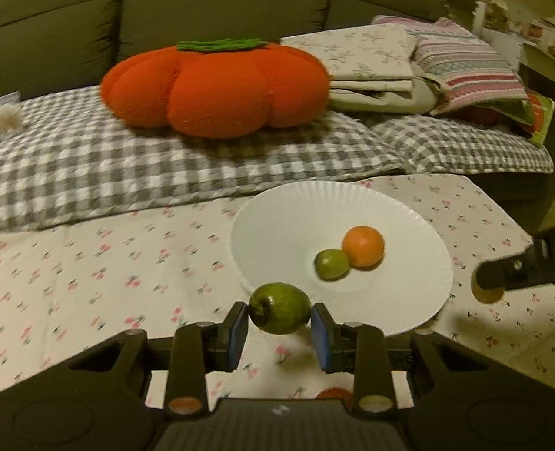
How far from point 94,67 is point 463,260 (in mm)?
904

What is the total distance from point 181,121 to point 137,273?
0.184 m

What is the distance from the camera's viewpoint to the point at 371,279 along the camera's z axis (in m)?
0.304

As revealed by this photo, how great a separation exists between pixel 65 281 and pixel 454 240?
452 mm

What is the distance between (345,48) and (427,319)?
62.5 cm

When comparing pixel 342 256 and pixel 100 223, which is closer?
pixel 342 256

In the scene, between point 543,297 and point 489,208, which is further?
point 489,208

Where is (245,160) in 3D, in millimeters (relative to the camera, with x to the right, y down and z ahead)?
(-41, -83, 411)

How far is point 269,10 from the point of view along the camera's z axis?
74.9 cm

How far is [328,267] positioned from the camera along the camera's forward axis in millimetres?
291

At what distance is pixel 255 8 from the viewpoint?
0.740 m

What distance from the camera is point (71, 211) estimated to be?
0.331 m

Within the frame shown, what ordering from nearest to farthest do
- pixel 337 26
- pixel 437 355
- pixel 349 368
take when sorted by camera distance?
pixel 437 355
pixel 349 368
pixel 337 26

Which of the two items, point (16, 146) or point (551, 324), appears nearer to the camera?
point (551, 324)

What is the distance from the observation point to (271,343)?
0.245 meters

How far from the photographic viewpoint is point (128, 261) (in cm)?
30.3

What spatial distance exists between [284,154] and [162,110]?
17.2 centimetres

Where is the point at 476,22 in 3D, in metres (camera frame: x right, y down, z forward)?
(0.950, -0.983, 1.102)

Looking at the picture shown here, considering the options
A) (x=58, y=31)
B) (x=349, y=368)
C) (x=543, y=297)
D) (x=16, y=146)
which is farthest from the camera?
(x=58, y=31)

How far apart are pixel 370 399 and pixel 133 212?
35.6 cm

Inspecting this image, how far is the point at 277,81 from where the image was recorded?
39.2 cm

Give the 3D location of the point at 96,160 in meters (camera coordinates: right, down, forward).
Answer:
(-0.227, -0.083, 0.356)

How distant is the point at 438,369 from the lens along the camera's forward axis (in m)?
0.068
